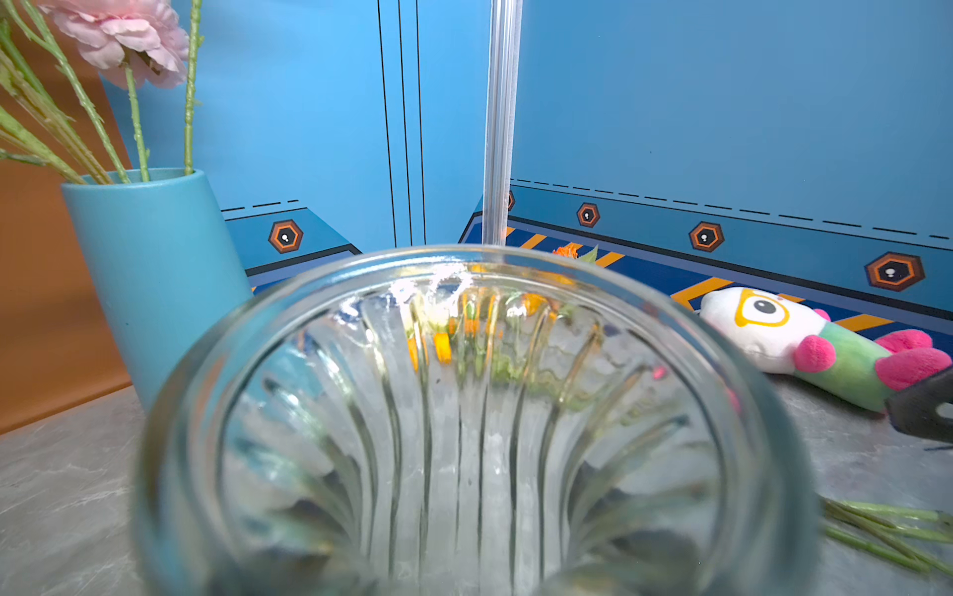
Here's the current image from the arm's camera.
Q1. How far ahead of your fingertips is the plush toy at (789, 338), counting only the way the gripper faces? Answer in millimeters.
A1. The plush toy at (789, 338): 235 millimeters.

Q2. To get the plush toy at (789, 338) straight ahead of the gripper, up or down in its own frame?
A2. The gripper should go down.

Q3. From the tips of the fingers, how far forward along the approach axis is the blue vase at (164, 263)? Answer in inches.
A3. 5.5 inches forward.

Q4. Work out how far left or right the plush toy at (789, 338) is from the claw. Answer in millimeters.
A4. I'd say 355 millimeters right.

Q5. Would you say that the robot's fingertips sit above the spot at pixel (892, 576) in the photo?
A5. Yes.

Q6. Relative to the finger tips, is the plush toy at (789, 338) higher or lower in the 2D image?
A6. The plush toy at (789, 338) is higher in the 2D image.

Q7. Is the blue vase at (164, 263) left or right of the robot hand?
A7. Hmm, left.

